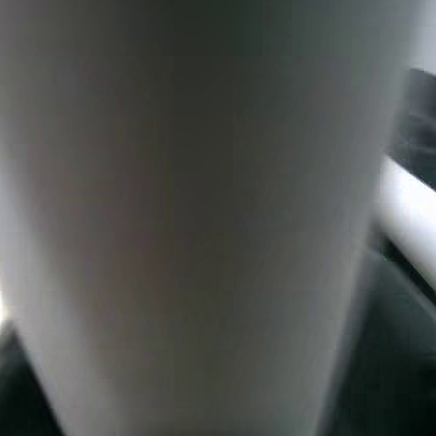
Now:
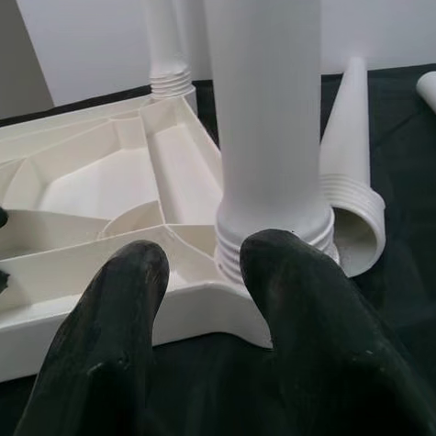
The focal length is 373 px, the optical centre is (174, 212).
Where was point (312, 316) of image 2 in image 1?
on the gripper
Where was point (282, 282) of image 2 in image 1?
on the gripper
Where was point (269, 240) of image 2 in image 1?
on the gripper
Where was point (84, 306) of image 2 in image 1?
on the gripper
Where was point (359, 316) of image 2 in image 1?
on the gripper
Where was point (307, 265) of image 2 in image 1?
on the gripper
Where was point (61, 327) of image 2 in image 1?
on the gripper
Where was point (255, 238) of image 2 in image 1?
on the gripper
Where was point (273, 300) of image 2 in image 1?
on the gripper
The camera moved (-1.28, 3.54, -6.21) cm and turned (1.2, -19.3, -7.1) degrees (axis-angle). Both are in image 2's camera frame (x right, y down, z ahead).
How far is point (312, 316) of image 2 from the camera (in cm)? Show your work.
Match in image 1: it moves with the camera, so can't triangulate
Depth ≈ 6.4 cm
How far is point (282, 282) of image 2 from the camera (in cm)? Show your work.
Match in image 1: it moves with the camera, so can't triangulate
Depth ≈ 7.6 cm
